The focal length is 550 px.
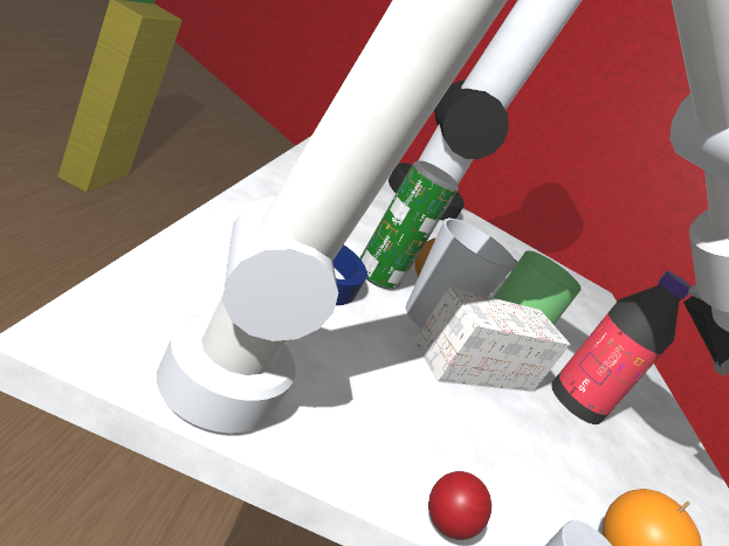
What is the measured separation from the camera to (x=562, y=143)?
269.1cm

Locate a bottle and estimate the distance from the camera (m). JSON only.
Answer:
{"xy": [620, 350], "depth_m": 0.516}

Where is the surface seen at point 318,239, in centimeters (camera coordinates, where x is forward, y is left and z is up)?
(28.7, 2.3, 1.8)

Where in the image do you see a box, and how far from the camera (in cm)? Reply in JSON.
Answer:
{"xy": [489, 341], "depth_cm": 47.5}

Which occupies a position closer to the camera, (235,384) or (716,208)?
(235,384)

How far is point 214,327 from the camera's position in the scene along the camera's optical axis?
32.2 cm

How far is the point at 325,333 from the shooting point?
0.466 meters

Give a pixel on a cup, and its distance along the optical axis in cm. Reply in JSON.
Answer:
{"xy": [458, 268], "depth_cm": 51.0}

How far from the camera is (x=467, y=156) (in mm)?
843

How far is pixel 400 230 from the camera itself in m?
0.551

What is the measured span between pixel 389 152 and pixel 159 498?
4.082ft

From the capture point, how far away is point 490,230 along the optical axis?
3.250ft

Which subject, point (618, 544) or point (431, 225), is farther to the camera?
point (431, 225)

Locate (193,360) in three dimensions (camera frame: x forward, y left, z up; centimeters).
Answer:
(31.9, 9.5, -4.9)

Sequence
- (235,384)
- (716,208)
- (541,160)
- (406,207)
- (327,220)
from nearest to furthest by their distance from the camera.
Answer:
(327,220) → (235,384) → (716,208) → (406,207) → (541,160)

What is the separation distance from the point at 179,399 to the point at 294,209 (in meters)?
0.129

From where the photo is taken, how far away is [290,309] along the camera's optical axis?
0.296m

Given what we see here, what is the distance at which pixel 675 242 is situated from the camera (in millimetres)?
2393

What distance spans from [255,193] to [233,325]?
34.6 centimetres

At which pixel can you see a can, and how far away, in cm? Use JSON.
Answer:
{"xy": [407, 223], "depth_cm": 54.6}

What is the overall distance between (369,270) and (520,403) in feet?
0.669
